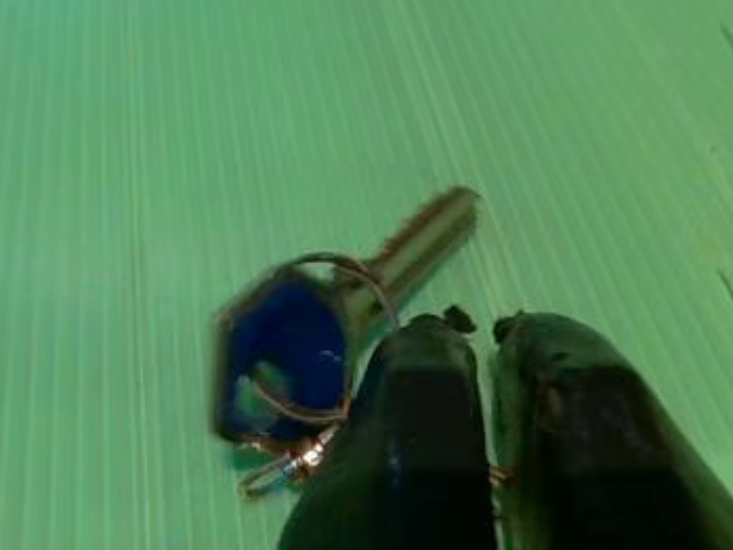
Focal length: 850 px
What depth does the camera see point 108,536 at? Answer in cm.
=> 12.0 centimetres
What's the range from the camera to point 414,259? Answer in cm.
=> 13.3 centimetres
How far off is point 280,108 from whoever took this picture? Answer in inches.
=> 6.8 inches
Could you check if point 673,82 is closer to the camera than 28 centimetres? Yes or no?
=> Yes
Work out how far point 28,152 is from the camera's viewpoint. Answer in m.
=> 0.173 metres
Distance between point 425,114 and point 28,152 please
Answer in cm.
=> 7.9 centimetres
